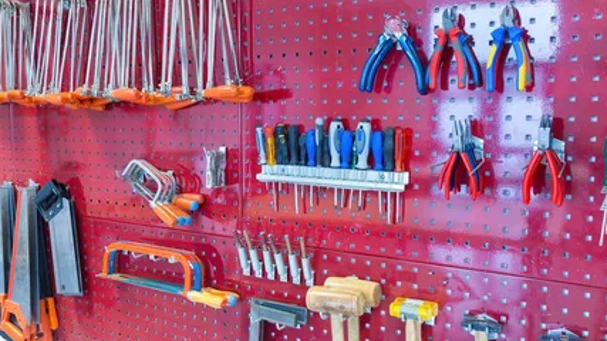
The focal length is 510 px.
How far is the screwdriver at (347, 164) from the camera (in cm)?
135.6
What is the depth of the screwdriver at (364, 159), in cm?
133.3
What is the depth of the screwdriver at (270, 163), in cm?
146.8
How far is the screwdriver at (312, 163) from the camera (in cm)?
140.1
